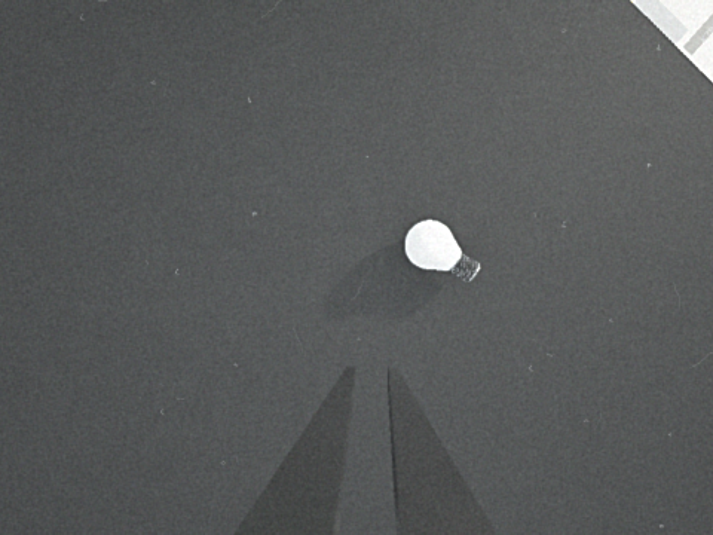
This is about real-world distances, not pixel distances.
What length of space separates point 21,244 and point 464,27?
0.254 metres

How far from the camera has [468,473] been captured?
20.5 cm

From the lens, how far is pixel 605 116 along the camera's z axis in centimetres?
17.8

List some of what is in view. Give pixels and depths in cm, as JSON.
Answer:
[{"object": "bulb", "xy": [438, 250], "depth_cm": 16.9}]

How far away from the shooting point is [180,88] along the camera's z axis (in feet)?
0.625

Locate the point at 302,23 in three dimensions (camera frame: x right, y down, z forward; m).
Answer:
(-0.025, -0.120, 0.183)

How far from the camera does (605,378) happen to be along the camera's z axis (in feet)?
0.635

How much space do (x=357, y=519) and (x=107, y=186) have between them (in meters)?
0.228

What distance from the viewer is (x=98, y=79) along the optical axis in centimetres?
19.3

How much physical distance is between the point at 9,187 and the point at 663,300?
13.75 inches

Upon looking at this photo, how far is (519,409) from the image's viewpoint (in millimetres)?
199

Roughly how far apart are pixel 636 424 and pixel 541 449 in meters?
0.055

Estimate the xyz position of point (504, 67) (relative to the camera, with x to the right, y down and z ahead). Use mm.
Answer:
(75, -100, 179)

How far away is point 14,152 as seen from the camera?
20.0 centimetres

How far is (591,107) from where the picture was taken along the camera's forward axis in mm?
178
